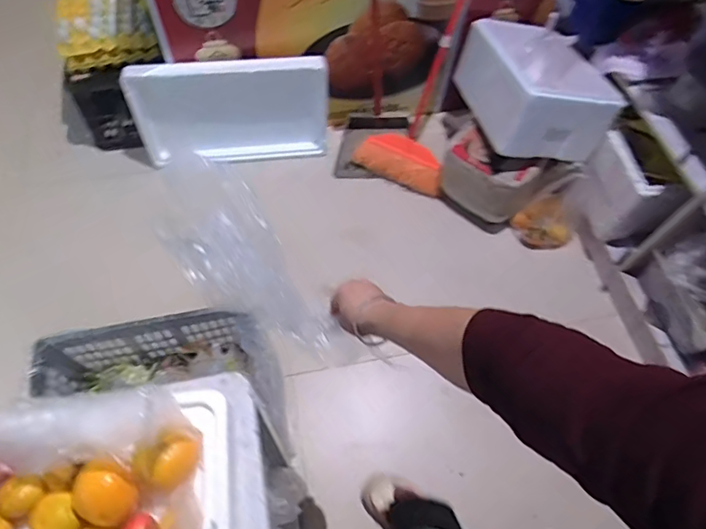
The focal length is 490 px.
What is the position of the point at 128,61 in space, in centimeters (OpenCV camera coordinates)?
(-63.7, -57.6, 138.1)

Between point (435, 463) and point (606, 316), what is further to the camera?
point (606, 316)

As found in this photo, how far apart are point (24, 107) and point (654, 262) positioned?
2.23 metres

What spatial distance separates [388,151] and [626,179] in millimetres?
699

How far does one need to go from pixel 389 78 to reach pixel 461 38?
28.8 cm

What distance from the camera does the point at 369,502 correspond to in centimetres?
120.7

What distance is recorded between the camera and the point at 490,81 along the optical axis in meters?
1.36

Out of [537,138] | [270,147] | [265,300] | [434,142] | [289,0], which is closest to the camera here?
[265,300]

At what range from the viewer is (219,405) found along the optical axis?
47.6 centimetres

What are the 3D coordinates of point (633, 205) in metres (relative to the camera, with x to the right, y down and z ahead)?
(0.808, -0.169, 1.427)

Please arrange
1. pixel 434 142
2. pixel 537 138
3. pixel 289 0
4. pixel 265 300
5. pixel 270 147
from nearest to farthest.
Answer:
1. pixel 265 300
2. pixel 289 0
3. pixel 537 138
4. pixel 270 147
5. pixel 434 142

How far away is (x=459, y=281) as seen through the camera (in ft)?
5.71

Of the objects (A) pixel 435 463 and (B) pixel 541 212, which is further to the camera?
(B) pixel 541 212

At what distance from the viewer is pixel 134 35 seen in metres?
1.34

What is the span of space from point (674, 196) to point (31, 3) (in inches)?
89.61

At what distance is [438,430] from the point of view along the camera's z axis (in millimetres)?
1306

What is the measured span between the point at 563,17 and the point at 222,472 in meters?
1.40

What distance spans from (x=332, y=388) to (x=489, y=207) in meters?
0.74

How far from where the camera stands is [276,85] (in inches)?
58.00

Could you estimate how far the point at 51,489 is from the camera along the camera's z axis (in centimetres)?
44.5

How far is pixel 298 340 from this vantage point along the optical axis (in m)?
0.65

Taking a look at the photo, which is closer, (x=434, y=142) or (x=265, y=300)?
(x=265, y=300)

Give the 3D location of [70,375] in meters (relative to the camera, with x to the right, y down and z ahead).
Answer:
(-0.673, 0.264, 1.159)
